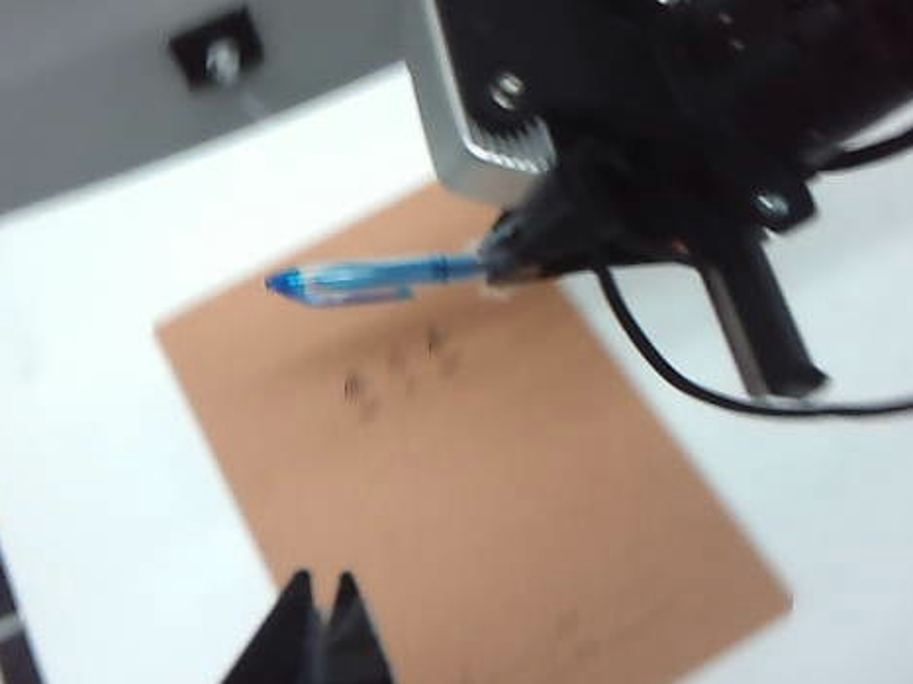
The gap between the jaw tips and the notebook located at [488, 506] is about 11.6in.
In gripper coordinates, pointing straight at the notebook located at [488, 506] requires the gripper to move down.
